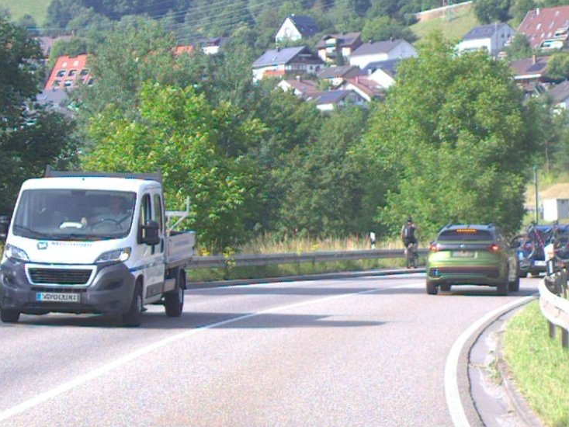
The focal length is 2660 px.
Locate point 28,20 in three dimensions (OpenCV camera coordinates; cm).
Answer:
(-531, -396, 5501)

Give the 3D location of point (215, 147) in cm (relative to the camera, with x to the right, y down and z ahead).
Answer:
(-188, -179, 7251)

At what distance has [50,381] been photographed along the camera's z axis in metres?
25.8

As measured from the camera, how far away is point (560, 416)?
20.6 metres

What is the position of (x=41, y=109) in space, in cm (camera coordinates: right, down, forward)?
(-537, -229, 5871)

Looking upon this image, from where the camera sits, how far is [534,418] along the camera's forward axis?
22198 millimetres

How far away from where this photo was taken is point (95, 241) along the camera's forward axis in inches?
1546

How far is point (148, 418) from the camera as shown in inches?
826

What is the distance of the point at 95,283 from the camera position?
127ft

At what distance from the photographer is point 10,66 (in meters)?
56.8

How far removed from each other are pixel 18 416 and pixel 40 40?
114ft

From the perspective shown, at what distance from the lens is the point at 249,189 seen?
72553 millimetres

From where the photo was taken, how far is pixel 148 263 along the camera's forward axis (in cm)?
3896
